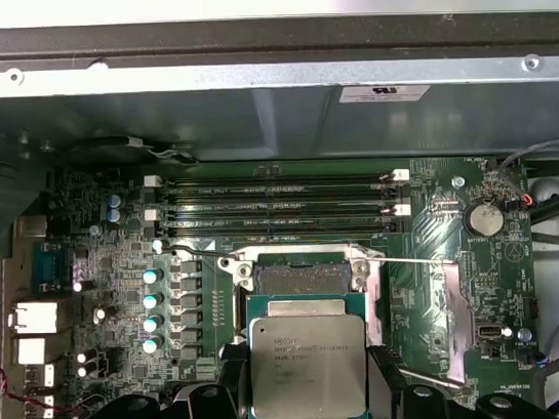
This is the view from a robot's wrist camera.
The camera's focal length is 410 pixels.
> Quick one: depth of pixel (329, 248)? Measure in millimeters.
Approximately 249 millimeters.
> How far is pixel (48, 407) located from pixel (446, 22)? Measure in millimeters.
About 271 millimeters.
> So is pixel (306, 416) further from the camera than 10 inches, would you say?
no
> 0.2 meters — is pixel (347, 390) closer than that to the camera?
yes
